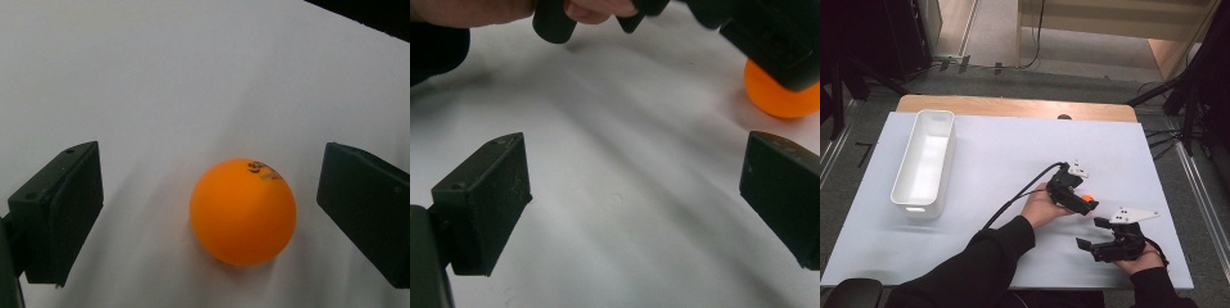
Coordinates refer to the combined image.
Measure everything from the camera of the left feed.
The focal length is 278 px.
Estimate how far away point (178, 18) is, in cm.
19.8
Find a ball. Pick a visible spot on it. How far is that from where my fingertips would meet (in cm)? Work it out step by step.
Where the fingertips would meet: pixel (207, 169), depth ≈ 11.2 cm
Ball: pixel (242, 212), depth ≈ 9.1 cm
Forward = object depth − fingertip depth = 9.1 − 11.2 = -2.1 cm
Right of the fingertips ≈ 1.0 cm
Down from the fingertips ≈ 1.3 cm
Distance = √(forward² + right² + down²) = √((-2.1)² + 1.0² + 1.3²) = 2.7 cm
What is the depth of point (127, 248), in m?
0.11
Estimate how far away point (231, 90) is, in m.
0.17
